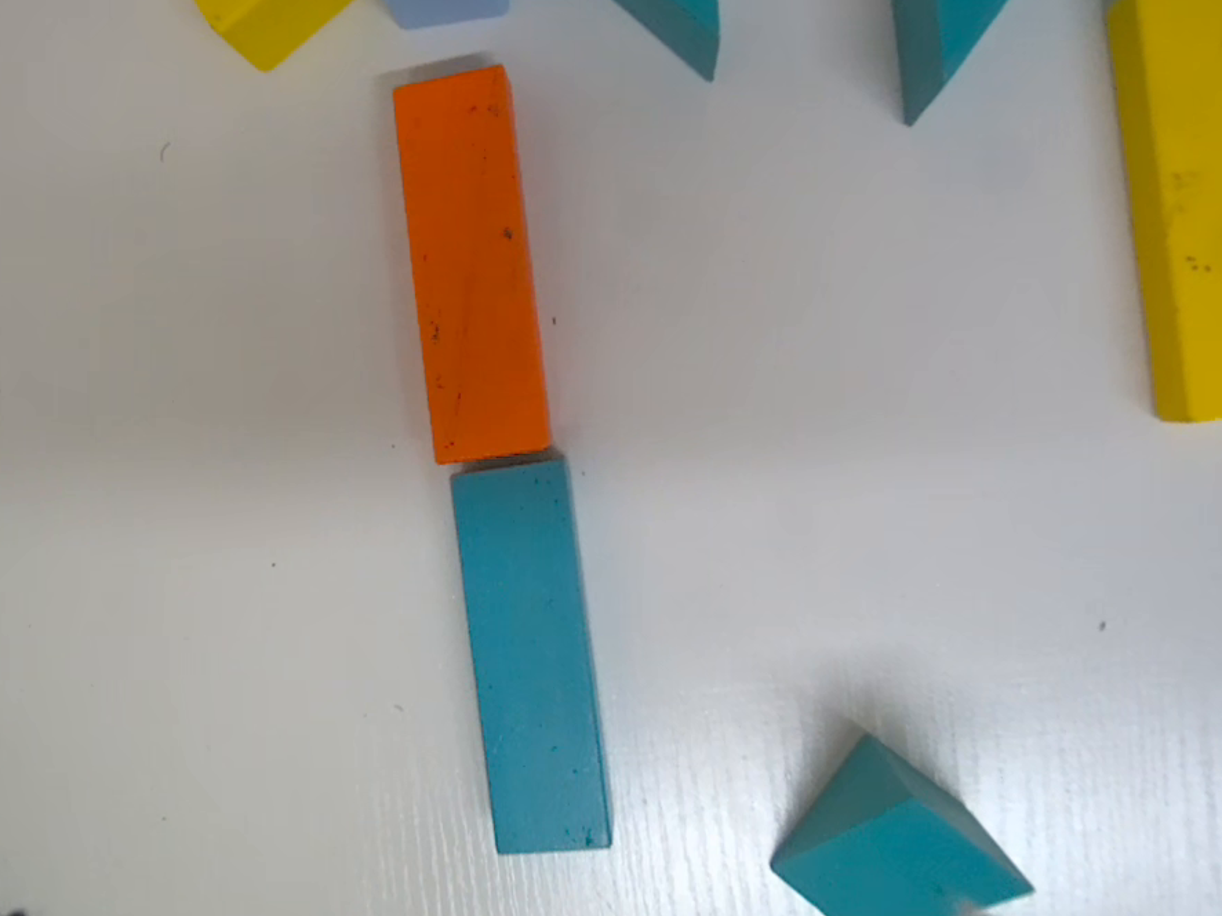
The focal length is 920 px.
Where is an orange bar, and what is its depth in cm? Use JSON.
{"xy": [454, 117], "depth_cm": 22.7}
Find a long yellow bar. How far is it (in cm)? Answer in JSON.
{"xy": [1208, 72], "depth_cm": 19.7}
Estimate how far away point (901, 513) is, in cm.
22.3
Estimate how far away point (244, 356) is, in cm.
25.4
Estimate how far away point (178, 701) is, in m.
0.26
